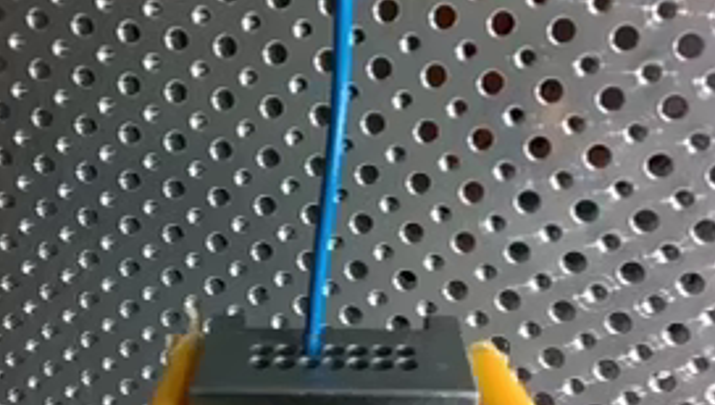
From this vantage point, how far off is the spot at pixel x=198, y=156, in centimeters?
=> Roughly 31.9 centimeters from the viewpoint.
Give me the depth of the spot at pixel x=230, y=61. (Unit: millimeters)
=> I'd estimate 305 millimeters.
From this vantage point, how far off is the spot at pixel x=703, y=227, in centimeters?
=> 28.3 centimeters.
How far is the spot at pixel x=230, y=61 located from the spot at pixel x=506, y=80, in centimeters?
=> Roughly 10.4 centimeters.
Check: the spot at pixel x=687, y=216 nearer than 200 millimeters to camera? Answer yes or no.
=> no
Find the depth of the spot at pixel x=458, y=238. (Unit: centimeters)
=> The camera is 30.6 centimeters from the spot at pixel x=458, y=238.
